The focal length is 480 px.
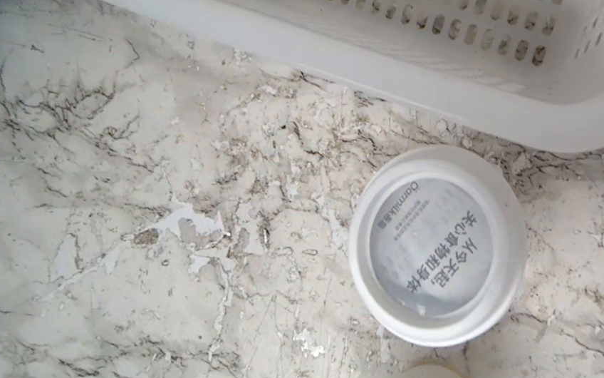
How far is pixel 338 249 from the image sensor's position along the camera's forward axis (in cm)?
27.6

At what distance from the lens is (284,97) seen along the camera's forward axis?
11.54 inches

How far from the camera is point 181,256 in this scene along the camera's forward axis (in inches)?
12.64

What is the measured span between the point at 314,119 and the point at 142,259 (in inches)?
5.33

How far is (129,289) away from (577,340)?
0.865ft

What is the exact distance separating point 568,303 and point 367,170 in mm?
125

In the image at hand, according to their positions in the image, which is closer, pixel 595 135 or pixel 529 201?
pixel 595 135

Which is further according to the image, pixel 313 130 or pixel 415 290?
pixel 313 130

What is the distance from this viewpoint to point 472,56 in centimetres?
24.0

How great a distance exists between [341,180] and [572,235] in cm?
12.8

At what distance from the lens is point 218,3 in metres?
0.19

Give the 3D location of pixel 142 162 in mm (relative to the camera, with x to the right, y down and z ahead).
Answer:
(-93, -17, 336)

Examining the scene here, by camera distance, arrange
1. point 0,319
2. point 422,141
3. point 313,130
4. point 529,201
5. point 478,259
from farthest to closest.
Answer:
point 0,319, point 313,130, point 422,141, point 529,201, point 478,259

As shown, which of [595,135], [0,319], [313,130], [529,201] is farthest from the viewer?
[0,319]

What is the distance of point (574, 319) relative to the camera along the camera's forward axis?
0.717ft

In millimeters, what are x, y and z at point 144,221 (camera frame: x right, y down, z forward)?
(-91, 17, 334)

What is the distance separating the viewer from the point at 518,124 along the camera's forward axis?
5.43 inches

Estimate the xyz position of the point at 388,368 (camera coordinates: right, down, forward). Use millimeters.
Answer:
(48, 90, 262)

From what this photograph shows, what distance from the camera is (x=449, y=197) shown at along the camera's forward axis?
178 millimetres

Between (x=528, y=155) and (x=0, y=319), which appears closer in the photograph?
(x=528, y=155)

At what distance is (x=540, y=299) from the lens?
22.6cm

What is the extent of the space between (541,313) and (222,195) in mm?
193

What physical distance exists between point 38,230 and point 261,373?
0.18 m
